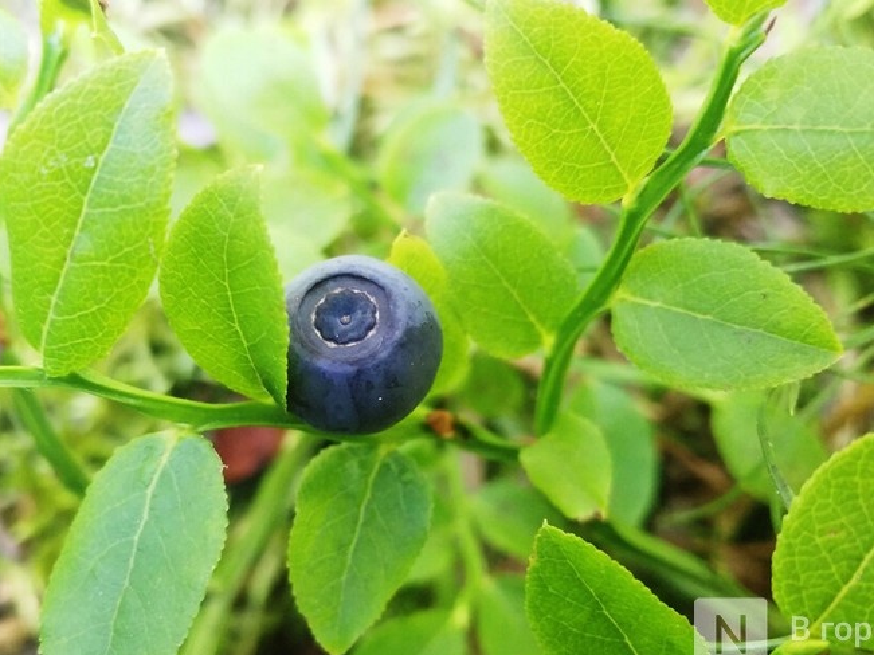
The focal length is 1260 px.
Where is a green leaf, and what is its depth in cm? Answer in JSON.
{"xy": [90, 207], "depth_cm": 5.8}
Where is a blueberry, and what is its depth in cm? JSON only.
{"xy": [359, 345], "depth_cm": 6.2}
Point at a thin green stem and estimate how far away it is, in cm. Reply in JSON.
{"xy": [199, 410], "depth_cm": 6.5}
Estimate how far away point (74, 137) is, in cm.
5.7
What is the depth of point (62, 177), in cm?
5.8
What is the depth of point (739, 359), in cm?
6.3
